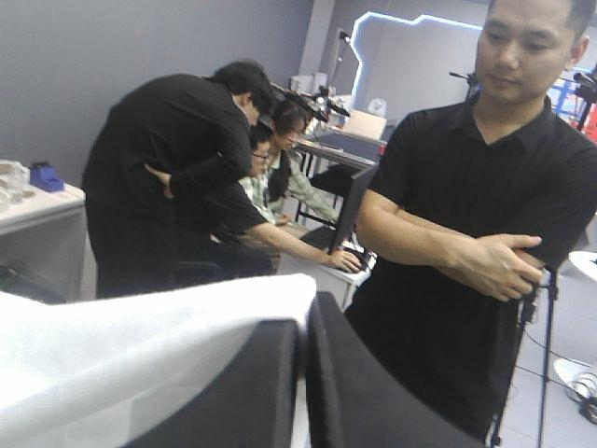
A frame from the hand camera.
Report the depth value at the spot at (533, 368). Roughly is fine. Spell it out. two hundred sixty-nine centimetres
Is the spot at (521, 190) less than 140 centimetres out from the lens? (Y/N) Y
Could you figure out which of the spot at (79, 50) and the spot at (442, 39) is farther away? the spot at (442, 39)
